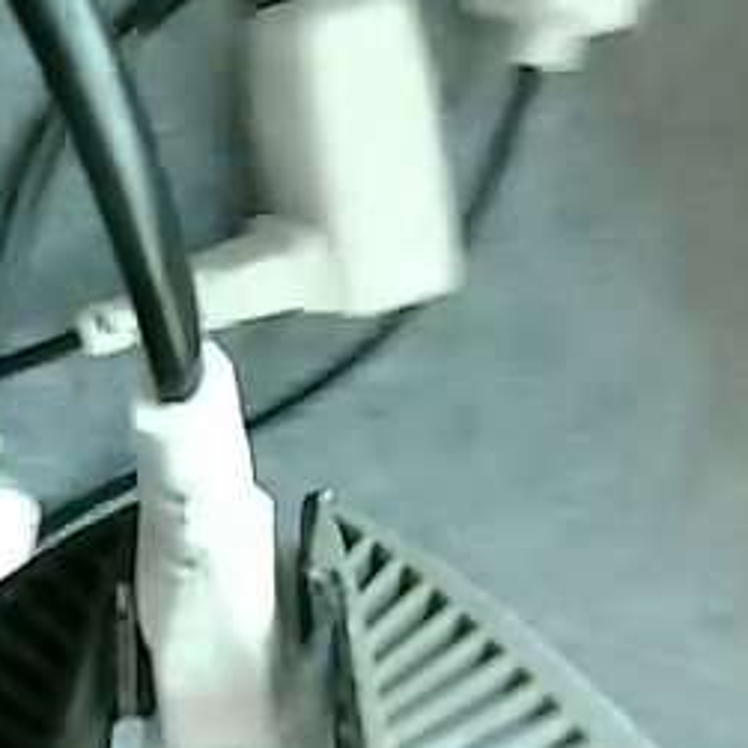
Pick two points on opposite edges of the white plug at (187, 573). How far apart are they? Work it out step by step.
Physical span ≈ 1.2 cm
Edge pixels: (136, 577), (276, 568)
Span in the image = √((276 − 136)² + (577 − 568)²) = 140 px
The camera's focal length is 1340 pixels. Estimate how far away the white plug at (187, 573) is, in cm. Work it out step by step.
Distance from the camera = focal length × physical span / span in the image = 1340 × 1.2 / 140 = 11.5 cm
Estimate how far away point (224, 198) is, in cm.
23.5
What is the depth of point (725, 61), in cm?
27.7
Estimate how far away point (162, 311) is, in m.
0.100
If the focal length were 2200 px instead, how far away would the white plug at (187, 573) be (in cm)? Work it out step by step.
Distance from the camera = focal length × physical span / span in the image = 2200 × 1.2 / 140 = 18.9 cm
